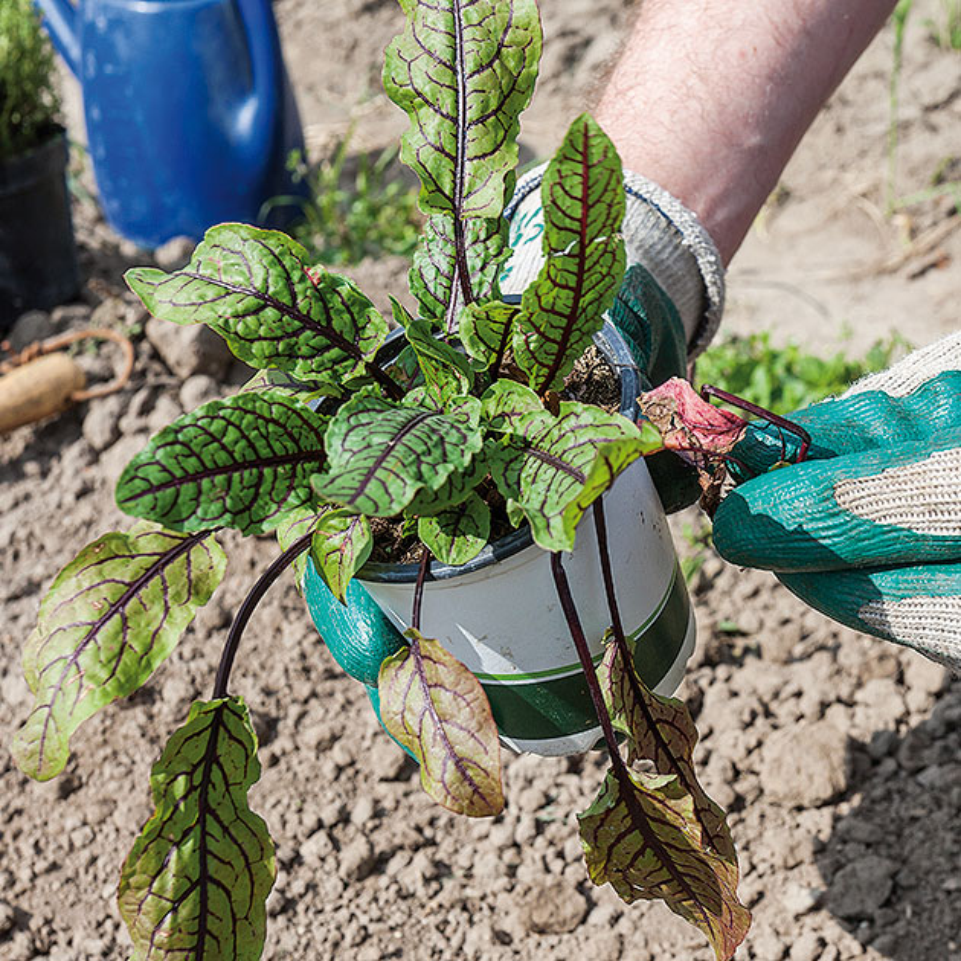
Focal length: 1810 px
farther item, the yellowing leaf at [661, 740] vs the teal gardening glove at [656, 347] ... teal gardening glove
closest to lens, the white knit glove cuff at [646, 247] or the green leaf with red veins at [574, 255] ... green leaf with red veins
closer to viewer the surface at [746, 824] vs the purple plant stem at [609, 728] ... purple plant stem at [609, 728]
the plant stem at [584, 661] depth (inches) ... 24.2
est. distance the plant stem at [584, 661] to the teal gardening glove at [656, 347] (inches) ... 7.2
